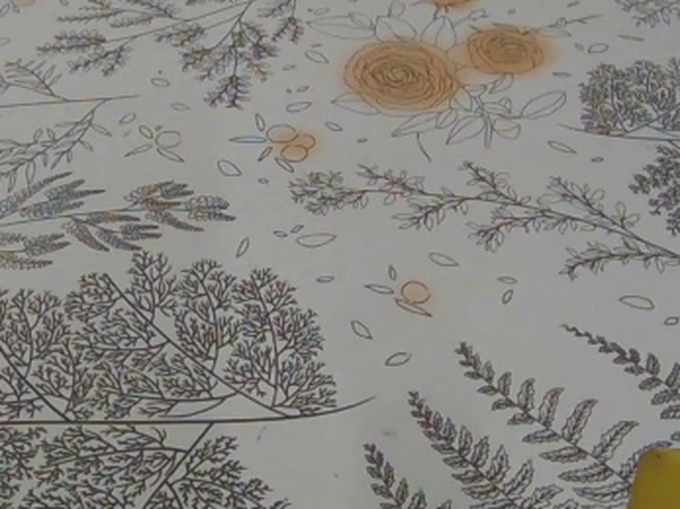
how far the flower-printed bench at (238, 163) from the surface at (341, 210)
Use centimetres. 3.7 cm.
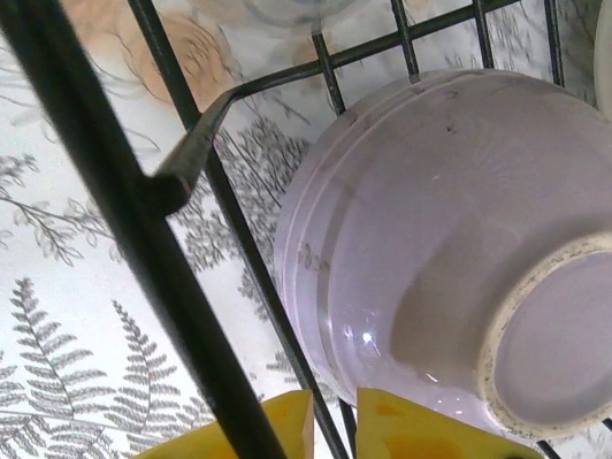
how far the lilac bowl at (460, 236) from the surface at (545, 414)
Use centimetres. 4.8 cm.
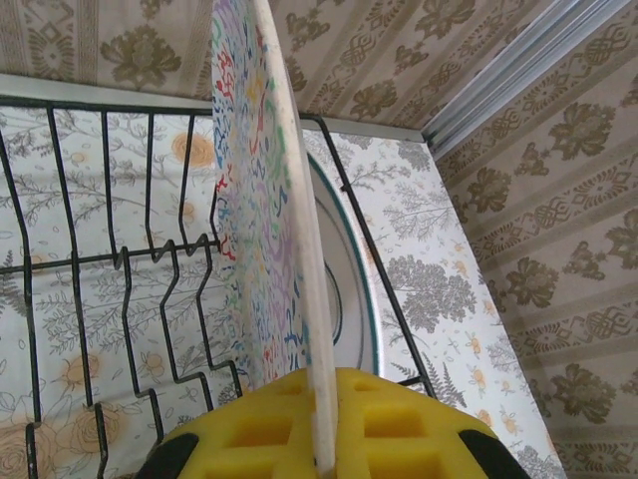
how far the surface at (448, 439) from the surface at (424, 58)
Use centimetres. 48.8 cm.
